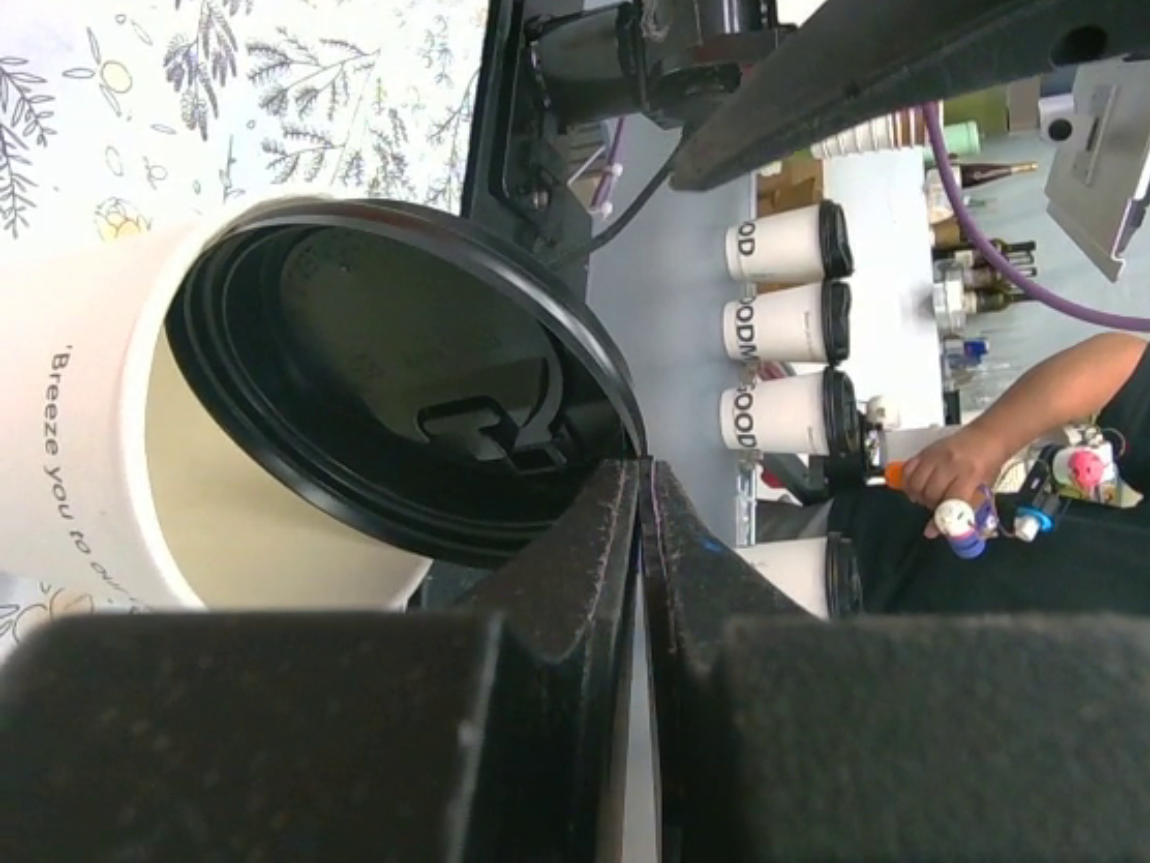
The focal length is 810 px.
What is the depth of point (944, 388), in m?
2.452
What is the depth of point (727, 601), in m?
0.081
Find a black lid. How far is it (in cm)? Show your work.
Pixel: (834, 243)
Endpoints: (831, 200), (839, 279)
Span in the image = sqrt((839 - 831)^2 + (279 - 200)^2) = 79 px
Actual span ≈ 8.0 cm
Distance from the camera = focal length * actual span / span in the image = 810 * 8.0 / 79 = 82.0 cm
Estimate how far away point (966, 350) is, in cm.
246.9
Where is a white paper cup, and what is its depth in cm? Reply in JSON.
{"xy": [135, 501], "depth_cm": 11.7}
